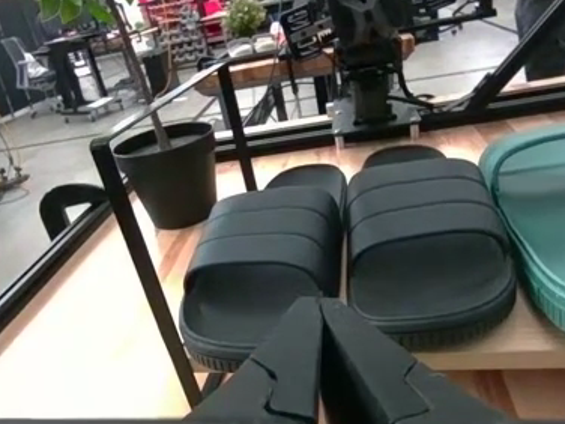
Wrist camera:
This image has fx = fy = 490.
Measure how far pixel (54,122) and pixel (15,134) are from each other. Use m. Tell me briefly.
roughly 0.43 m
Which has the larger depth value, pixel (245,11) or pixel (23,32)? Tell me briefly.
The more distant is pixel (23,32).
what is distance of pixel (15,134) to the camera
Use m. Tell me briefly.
Somewhere near 5.26 m.
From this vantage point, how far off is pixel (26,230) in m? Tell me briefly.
That's 3.22 m.
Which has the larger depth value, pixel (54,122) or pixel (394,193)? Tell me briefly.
Pixel (54,122) is deeper.
